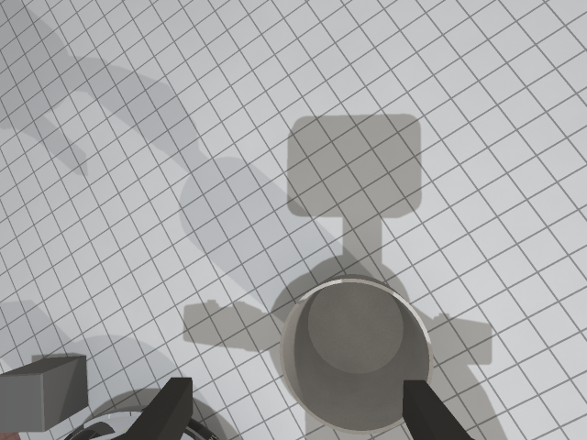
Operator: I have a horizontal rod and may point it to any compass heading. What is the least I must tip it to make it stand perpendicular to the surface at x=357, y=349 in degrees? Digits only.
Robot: 90
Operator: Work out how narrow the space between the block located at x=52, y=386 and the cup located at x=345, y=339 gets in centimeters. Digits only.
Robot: 15
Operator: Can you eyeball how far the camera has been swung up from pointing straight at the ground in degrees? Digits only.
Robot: 12
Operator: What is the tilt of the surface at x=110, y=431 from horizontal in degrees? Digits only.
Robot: 36
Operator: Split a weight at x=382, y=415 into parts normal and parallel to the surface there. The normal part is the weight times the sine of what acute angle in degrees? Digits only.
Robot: 1
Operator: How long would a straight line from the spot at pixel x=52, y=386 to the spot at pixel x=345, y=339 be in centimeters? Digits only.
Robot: 18
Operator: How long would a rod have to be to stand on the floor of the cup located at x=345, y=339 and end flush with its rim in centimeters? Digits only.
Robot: 5
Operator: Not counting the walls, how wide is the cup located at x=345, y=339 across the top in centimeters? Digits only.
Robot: 6
